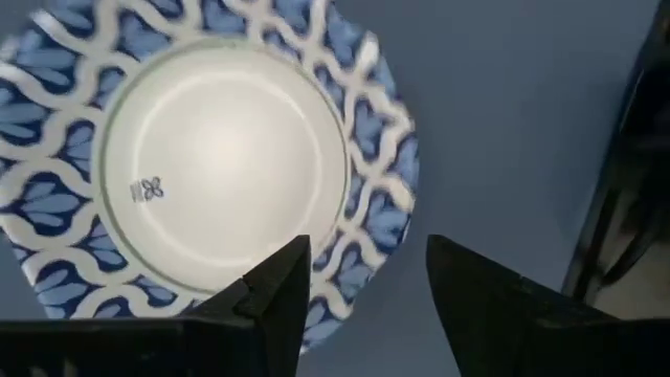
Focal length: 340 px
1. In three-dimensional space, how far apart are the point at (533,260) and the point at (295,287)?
14.8 centimeters
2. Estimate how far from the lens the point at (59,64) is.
13.3 centimeters
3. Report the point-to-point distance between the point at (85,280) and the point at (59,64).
8.8 centimeters
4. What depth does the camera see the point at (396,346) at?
17.8 centimeters
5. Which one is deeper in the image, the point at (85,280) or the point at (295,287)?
the point at (85,280)
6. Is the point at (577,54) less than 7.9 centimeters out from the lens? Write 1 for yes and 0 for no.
0
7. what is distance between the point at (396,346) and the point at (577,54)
17.9 centimeters
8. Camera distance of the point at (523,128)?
17.5 centimeters
